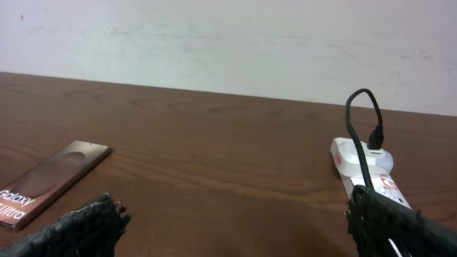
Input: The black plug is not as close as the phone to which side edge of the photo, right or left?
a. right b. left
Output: b
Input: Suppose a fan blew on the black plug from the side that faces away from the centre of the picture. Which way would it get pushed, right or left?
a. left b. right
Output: a
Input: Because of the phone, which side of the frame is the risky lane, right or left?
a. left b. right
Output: a
